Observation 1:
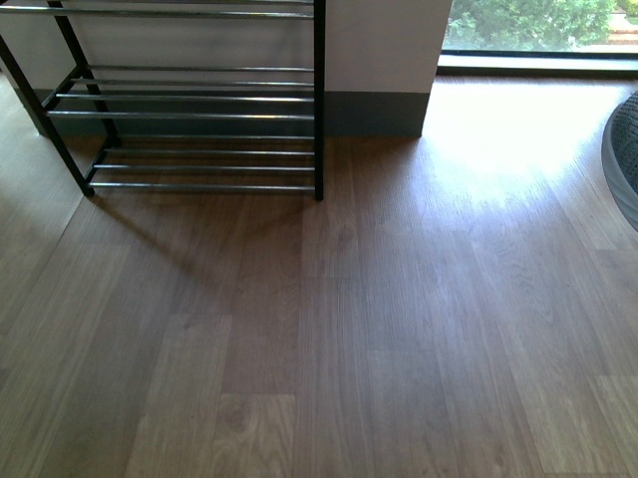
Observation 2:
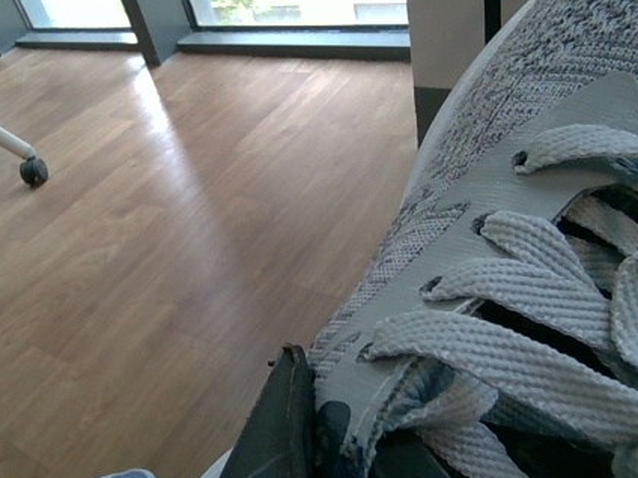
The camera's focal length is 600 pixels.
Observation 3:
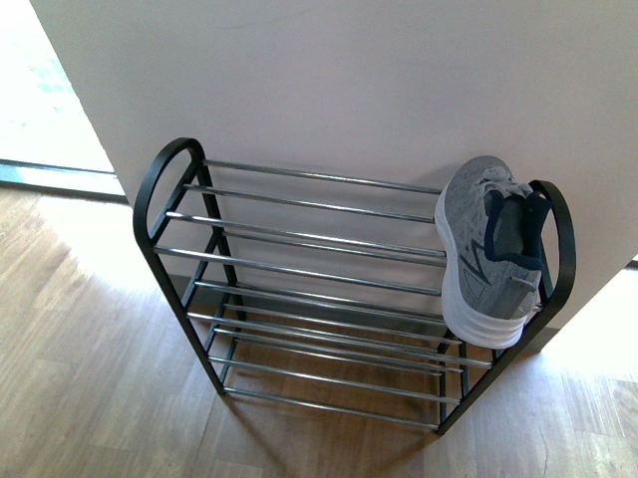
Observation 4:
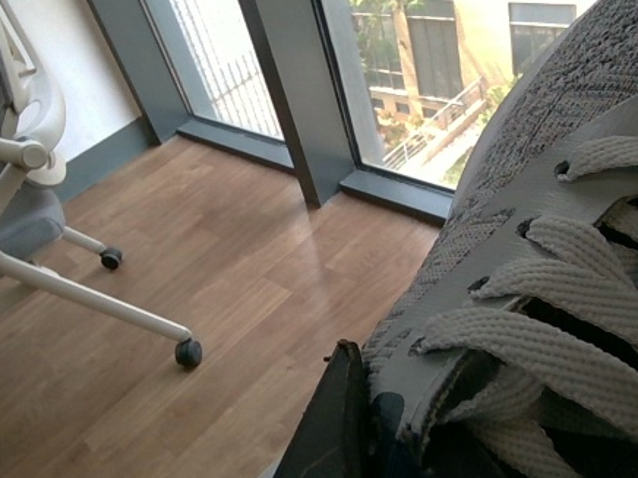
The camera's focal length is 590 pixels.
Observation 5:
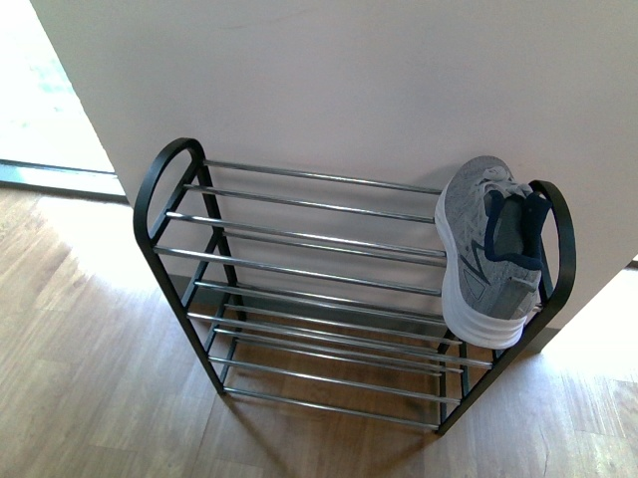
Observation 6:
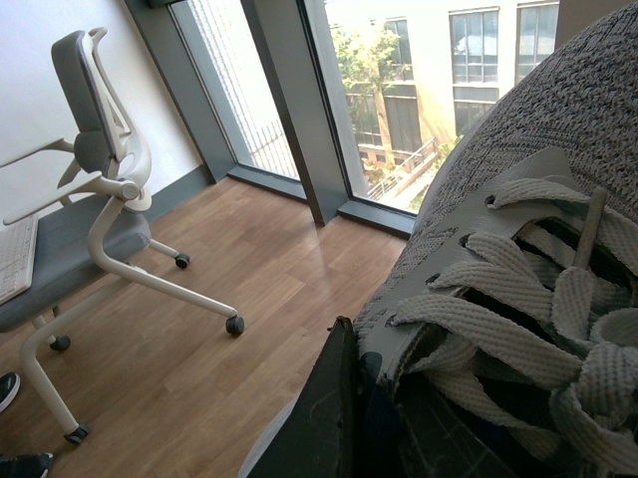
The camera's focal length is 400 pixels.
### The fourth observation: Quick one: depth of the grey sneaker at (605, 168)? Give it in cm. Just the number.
9.2

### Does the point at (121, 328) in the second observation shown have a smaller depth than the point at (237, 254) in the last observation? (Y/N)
Y

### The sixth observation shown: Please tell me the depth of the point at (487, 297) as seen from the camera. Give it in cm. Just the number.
8.2

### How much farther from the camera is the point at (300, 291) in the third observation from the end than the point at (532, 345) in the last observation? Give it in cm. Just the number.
116.9

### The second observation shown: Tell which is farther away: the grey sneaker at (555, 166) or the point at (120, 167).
point at (120, 167)

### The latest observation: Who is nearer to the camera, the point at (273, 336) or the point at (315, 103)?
point at (273, 336)

